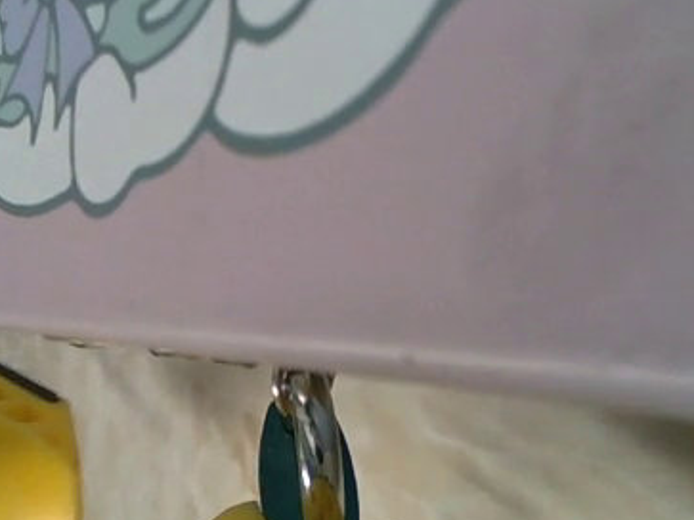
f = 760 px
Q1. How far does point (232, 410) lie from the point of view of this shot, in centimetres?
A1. 21.5 cm

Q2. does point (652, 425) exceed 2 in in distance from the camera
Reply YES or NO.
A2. YES

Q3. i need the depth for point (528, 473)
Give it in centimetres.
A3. 12.6 cm

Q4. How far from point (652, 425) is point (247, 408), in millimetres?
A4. 124 mm

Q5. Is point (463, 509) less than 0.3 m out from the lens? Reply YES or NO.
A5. YES

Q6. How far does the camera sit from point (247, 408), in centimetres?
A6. 20.8 cm

